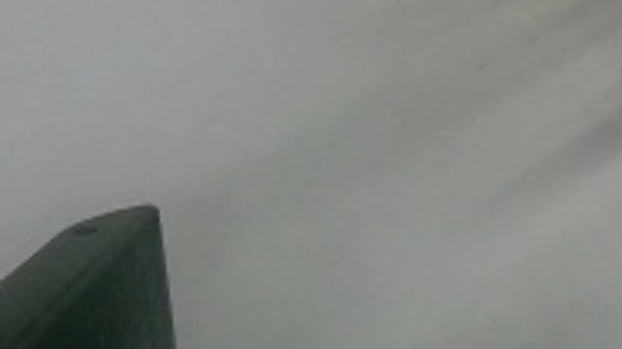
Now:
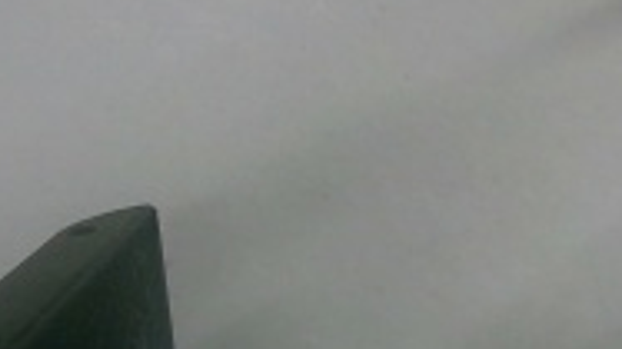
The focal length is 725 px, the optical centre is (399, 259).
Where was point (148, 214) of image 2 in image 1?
on the gripper
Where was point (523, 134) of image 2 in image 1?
[454, 317]
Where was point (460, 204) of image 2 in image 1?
out of view
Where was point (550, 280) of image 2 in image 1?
out of view
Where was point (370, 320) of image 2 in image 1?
out of view
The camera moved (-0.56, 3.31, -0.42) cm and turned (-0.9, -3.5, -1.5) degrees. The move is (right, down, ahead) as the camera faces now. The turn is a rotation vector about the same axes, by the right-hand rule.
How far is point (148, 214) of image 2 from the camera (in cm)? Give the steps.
Match in image 1: it moves with the camera, so can't triangulate
Estimated depth ≈ 9.6 cm
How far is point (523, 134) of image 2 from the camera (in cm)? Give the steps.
Match in image 1: (454, 317)
Lens distortion: small
Corrected for the turn = (454, 317) rotated by (0.9, 3.5, 1.5) degrees = (497, 308)
Parallax in y = 308 - 134 = 174 px
Pixels from centre = 308 - 259 = 49 px
Depth = (focal length · move down - pixels from centre · move ahead) / parallax = (725 · 3.31 - 49 · (-0.42)) / 174 = (2399.75 - (-20.58)) / 174 = 2420.33 / 174 = 13.9 cm
